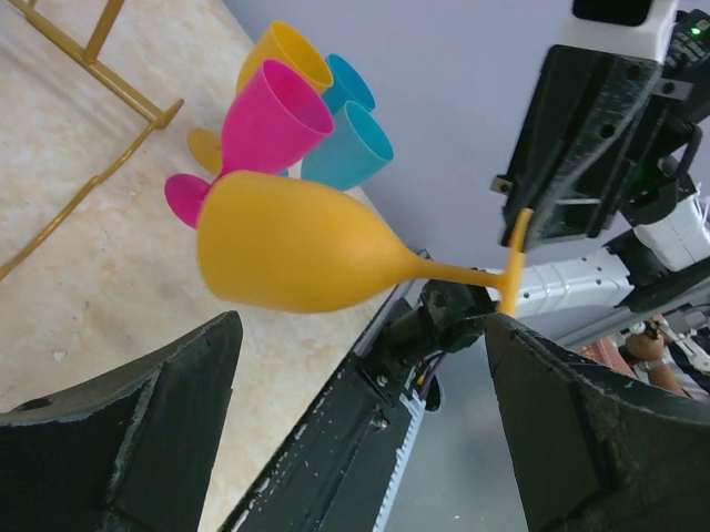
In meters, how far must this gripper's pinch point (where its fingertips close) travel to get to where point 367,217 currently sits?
0.089

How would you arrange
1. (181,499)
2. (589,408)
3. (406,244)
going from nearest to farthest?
1. (589,408)
2. (181,499)
3. (406,244)

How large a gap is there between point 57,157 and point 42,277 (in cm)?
11.8

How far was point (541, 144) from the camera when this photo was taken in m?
0.232

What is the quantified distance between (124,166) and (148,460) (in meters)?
0.394

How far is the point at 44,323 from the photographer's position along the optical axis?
0.948 ft

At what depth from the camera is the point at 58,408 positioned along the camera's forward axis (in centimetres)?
7.0

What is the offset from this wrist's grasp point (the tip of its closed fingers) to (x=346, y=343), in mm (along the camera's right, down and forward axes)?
(-18, 74, 378)

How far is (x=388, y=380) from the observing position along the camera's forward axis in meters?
0.534

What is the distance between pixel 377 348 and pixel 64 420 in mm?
502

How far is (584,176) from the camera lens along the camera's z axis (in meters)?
0.249

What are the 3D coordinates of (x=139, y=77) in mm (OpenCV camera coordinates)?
(-254, -218, 492)

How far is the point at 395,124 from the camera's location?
79.1cm

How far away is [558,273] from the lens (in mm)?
535

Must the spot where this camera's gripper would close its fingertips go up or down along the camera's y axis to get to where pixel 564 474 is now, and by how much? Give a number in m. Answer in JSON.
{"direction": "down", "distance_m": 0.025}

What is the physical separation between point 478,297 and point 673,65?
0.286 meters

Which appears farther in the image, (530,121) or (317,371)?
(317,371)

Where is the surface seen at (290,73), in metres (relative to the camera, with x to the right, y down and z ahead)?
(-0.065, -0.178, 0.398)

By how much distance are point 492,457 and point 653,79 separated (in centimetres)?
56.6

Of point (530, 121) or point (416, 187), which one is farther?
point (416, 187)

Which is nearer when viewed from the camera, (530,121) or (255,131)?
(530,121)

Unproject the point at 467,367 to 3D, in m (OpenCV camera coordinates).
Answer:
(0.182, 0.171, 0.736)

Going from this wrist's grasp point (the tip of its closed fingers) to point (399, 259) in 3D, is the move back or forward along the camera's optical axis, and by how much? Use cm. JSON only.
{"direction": "forward", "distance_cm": 7.6}

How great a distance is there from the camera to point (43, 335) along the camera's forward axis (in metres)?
0.284

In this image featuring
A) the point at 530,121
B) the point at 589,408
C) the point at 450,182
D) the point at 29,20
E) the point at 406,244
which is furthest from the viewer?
the point at 406,244

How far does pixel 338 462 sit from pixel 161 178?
332mm

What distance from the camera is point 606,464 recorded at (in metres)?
0.074
